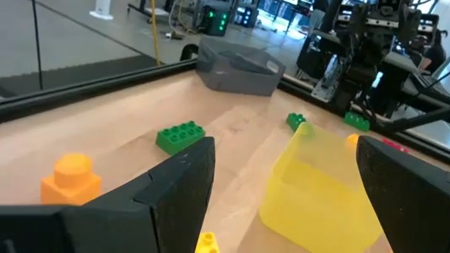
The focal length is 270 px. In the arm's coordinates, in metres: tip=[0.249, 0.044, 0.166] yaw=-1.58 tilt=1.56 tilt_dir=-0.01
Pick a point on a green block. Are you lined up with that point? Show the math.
Green block: pixel (176, 137)
Going straight down, the gripper lands: below the image
Offset right in the image ~ -0.076 m
Offset up in the image ~ 0.224 m
Image right, in the arm's axes = (cos(yaw), sin(yaw)) = (cos(-1.58), sin(-1.58)) = (-0.009, -1.000)
Image up, in the arm's axes = (-sin(yaw), cos(yaw)) = (1.000, -0.009)
Move = offset right * image right + offset up * image up = -0.076 * (-0.009, -1.000) + 0.224 * (1.000, -0.009) = (0.225, 0.074) m
New position = tip + move = (0.249, 0.044) + (0.225, 0.074) = (0.474, 0.118) m
Length of the move = sqrt(0.225**2 + 0.074**2) = 0.237 m
Lined up (within 0.02 m)? 0.237 >= 0.02, so no
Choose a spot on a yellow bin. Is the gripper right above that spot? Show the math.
Yellow bin: pixel (317, 211)
Going straight down, the gripper lands: below the image
Offset right in the image ~ 0.087 m
Offset up in the image ~ 0.116 m
Image right, in the arm's axes = (cos(yaw), sin(yaw)) = (cos(-1.58), sin(-1.58)) = (-0.009, -1.000)
Image up, in the arm's axes = (-sin(yaw), cos(yaw)) = (1.000, -0.009)
Move = offset right * image right + offset up * image up = 0.087 * (-0.009, -1.000) + 0.116 * (1.000, -0.009) = (0.115, -0.088) m
New position = tip + move = (0.249, 0.044) + (0.115, -0.088) = (0.364, -0.044) m
Length of the move = sqrt(0.115**2 + (-0.088)**2) = 0.145 m
Lined up (within 0.02 m)? 0.145 >= 0.02, so no
